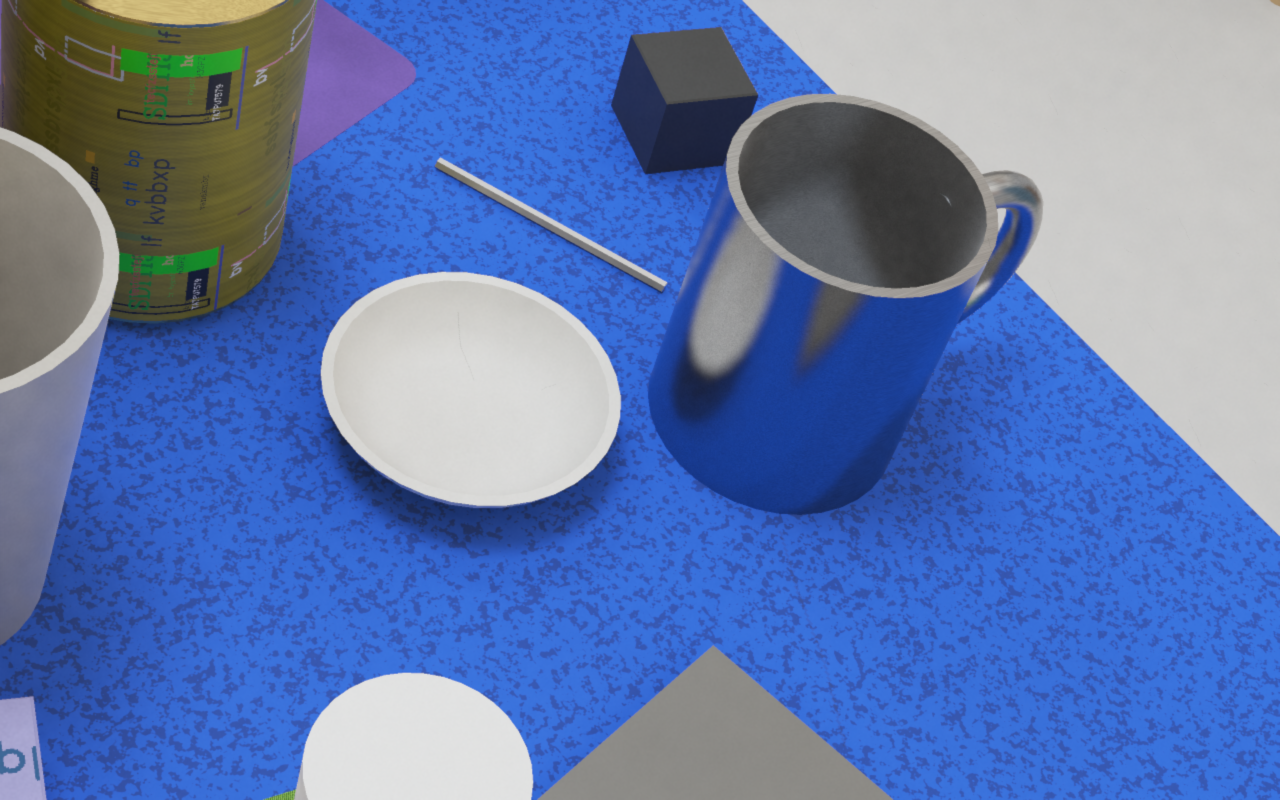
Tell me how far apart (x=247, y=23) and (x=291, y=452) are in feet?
0.374

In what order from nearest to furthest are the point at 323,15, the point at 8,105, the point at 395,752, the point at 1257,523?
1. the point at 395,752
2. the point at 8,105
3. the point at 1257,523
4. the point at 323,15

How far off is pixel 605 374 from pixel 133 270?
122mm

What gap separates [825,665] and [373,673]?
11.4 cm

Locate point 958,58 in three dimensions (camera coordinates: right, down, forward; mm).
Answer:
(268, -287, 1928)

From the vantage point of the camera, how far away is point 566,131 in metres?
0.676

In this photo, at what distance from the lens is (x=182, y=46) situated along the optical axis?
0.519m

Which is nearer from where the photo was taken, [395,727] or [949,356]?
[395,727]

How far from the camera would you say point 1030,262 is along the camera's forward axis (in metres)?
1.786

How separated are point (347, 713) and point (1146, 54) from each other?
1.787m

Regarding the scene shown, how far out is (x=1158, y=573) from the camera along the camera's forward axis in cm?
61.7

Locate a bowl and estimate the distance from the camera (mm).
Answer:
[470, 389], 599 mm

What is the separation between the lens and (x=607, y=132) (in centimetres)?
68.0

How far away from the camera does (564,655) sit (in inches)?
21.95

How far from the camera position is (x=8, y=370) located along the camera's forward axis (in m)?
0.518

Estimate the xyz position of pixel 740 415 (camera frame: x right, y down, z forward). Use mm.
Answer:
(25, 4, 578)

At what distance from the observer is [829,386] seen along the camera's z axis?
0.562 meters

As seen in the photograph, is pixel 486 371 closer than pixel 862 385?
No
